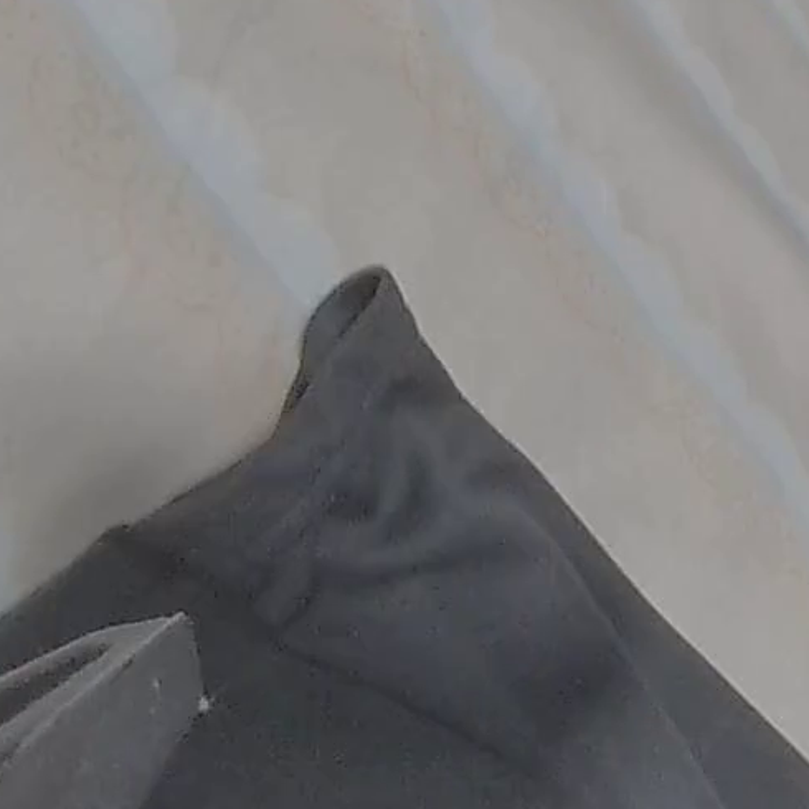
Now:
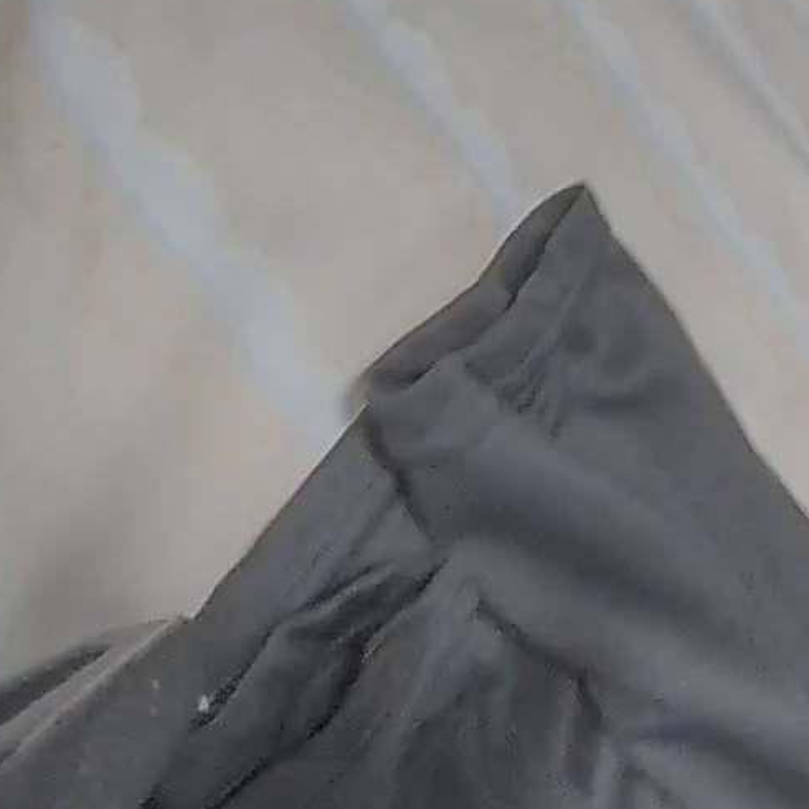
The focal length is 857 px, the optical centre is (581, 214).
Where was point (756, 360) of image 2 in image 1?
[686, 499]
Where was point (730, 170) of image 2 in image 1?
[670, 241]
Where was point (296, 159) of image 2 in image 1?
[8, 303]
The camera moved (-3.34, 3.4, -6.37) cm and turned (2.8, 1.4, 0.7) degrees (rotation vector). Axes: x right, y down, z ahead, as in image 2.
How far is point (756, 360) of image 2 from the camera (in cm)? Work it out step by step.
In image 1: (686, 499)
Lens distortion: too large to triangulate
Depth by eye ≈ 26.6 cm
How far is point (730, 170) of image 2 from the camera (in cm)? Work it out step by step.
In image 1: (670, 241)
Lens distortion: small
Corrected for the turn = (670, 241) rotated by (-2.8, -1.4, -0.7) degrees = (650, 282)
Parallax in y = 282 - 170 = 112 px
Pixels from centre = 282 - 214 = 68 px
Depth = (focal length × move down - pixels from centre × move ahead) / parallax = (857 × 3.4 - 68 × (-6.37)) / 112 = (2913.8 - (-433.16)) / 112 = 3346.96 / 112 = 29.9 cm
